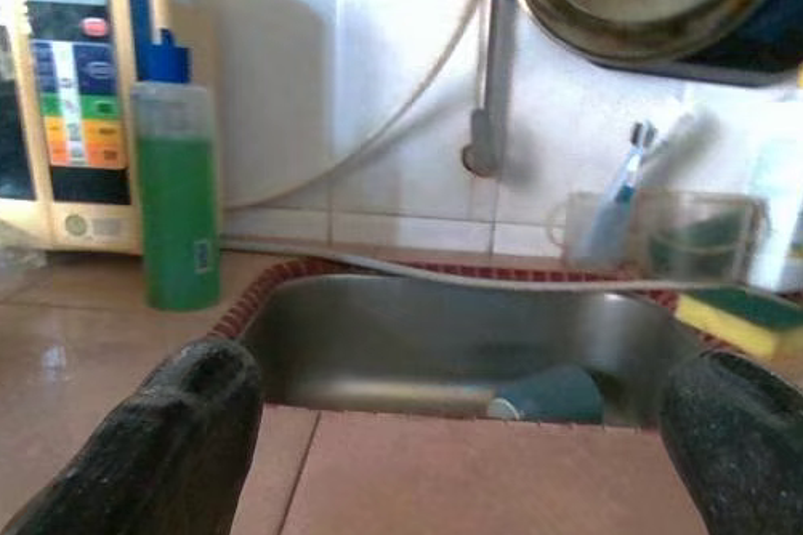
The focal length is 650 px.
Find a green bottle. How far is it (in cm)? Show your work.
Location: (175, 133)
Edge pixels: (167, 31), (187, 310)
Span in pixels = sqrt((187 - 167)^2 + (310 - 31)^2) = 280 px
Physical span ≈ 20.2 cm
Distance from the camera = focal length * physical span / span in pixels = 650 * 20.2 / 280 = 46.9 cm
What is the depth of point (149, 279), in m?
0.50
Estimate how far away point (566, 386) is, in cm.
61.0
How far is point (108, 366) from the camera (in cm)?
41.1
